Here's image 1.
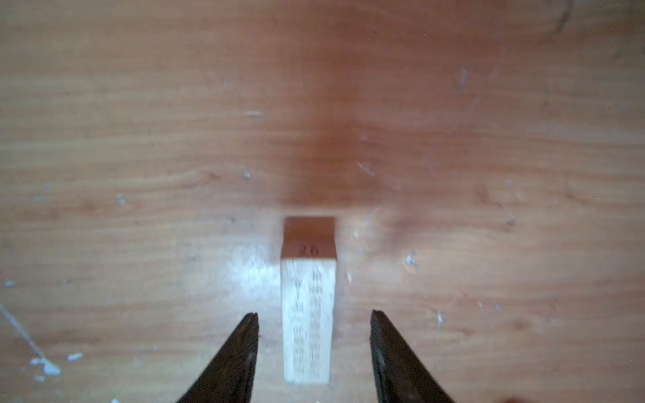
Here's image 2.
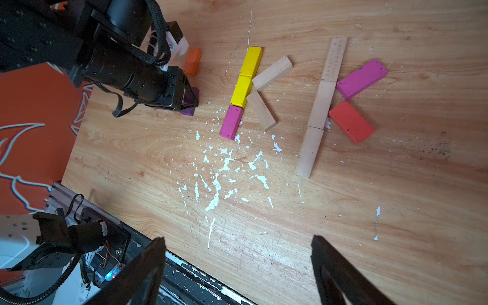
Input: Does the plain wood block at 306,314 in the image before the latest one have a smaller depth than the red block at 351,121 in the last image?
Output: yep
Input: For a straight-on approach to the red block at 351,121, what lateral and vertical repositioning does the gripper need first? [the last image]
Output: right 6.5 inches / up 0.3 inches
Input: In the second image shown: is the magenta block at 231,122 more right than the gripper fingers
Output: nope
